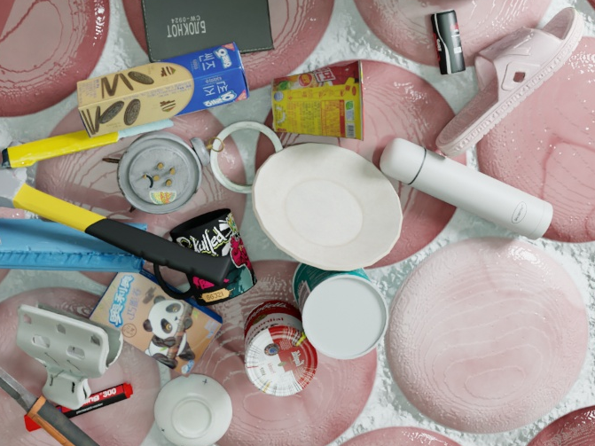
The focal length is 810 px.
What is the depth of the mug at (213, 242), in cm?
102.5
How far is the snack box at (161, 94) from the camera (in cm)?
100.4
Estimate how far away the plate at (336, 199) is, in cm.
100.3
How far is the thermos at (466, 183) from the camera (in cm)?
104.0
